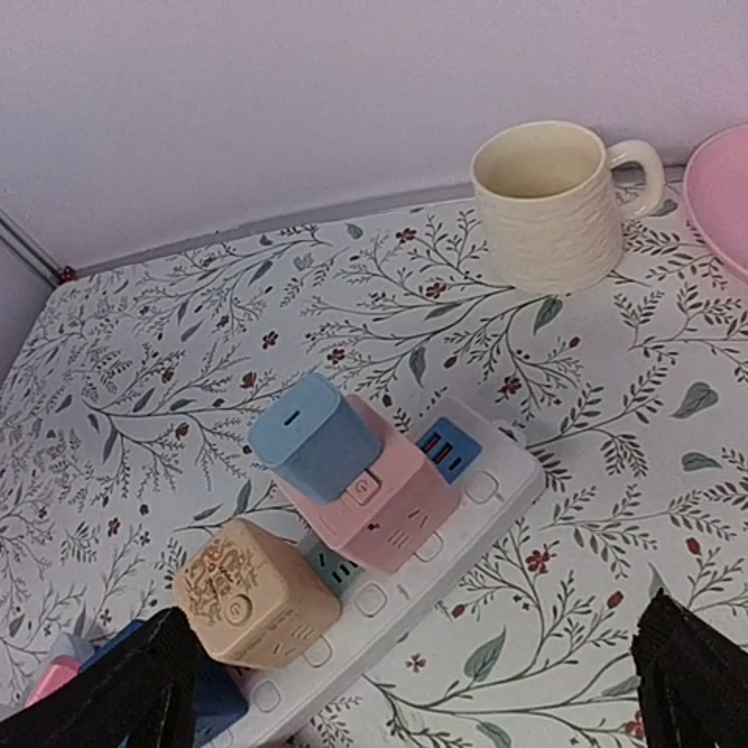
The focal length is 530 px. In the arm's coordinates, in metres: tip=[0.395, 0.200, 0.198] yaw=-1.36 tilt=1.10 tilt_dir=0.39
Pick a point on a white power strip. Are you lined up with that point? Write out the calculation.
White power strip: pixel (505, 479)
Spot straight below the gripper: (539, 673)
Error right in the image ~ -0.004 m
Error up in the image ~ 0.100 m
Image right, in the arm's axes = (cos(yaw), sin(yaw)) = (cos(-1.36), sin(-1.36)) = (0.209, -0.978)
Image up, in the arm's axes = (-sin(yaw), cos(yaw)) = (0.978, 0.209)
Move = error right * image right + error up * image up = -0.004 * (0.209, -0.978) + 0.100 * (0.978, 0.209) = (0.097, 0.025) m
Goal = tip + move = (0.395, 0.200) + (0.097, 0.025) = (0.492, 0.225) m
Distance to move = sqrt(0.097**2 + 0.025**2) = 0.100 m
Lined up (within 0.02 m)? 0.100 >= 0.02, so no
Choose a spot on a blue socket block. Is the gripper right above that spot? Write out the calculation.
Blue socket block: pixel (310, 440)
Spot straight below the gripper: (539, 673)
Error right in the image ~ -0.061 m
Error up in the image ~ 0.086 m
Image right, in the arm's axes = (cos(yaw), sin(yaw)) = (cos(-1.36), sin(-1.36)) = (0.209, -0.978)
Image up, in the arm's axes = (-sin(yaw), cos(yaw)) = (0.978, 0.209)
Move = error right * image right + error up * image up = -0.061 * (0.209, -0.978) + 0.086 * (0.978, 0.209) = (0.071, 0.078) m
Goal = tip + move = (0.395, 0.200) + (0.071, 0.078) = (0.466, 0.278) m
Distance to move = sqrt(0.071**2 + 0.078**2) = 0.105 m
Lined up (within 0.02 m)? 0.105 >= 0.02, so no
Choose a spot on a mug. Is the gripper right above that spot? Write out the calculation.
Mug: pixel (547, 234)
Spot straight below the gripper: (539, 673)
Error right in the image ~ 0.048 m
Error up in the image ~ 0.237 m
Image right, in the arm's axes = (cos(yaw), sin(yaw)) = (cos(-1.36), sin(-1.36)) = (0.209, -0.978)
Image up, in the arm's axes = (-sin(yaw), cos(yaw)) = (0.978, 0.209)
Move = error right * image right + error up * image up = 0.048 * (0.209, -0.978) + 0.237 * (0.978, 0.209) = (0.242, 0.003) m
Goal = tip + move = (0.395, 0.200) + (0.242, 0.003) = (0.637, 0.203) m
Distance to move = sqrt(0.242**2 + 0.003**2) = 0.242 m
Lined up (within 0.02 m)? 0.242 >= 0.02, so no
